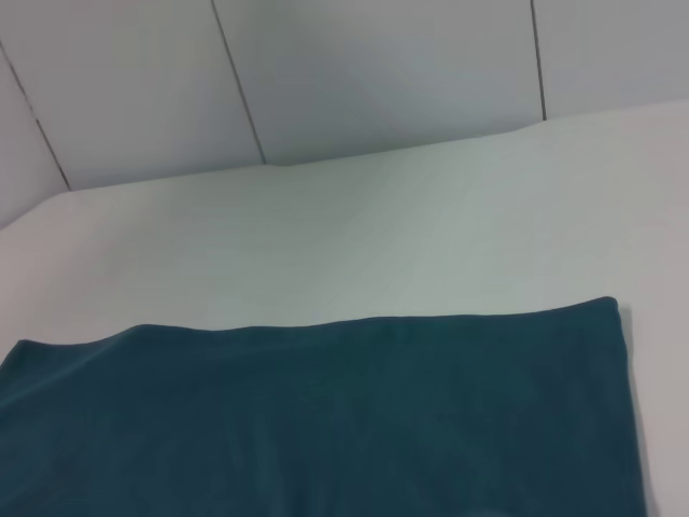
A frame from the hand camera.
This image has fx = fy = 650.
> ok so point (626, 474) and the shirt at (324, 421), which one is further away from the camera in this shot
shirt at (324, 421)
> Does the gap between the lens and point (280, 242) exceed 53in?
No
> How far is point (426, 23) located from the shirt at (324, 421) in inches? Number only.
21
> Please report the distance between the lens and point (640, 195). Use inches. Number only.
23
> Are the camera and point (426, 23) separated by more than 10in?
Yes
> Depth to point (297, 89), please. Use inches. Number only.
34
> What depth would a depth sensor at the camera report for point (272, 225) in inches? Number only.
29
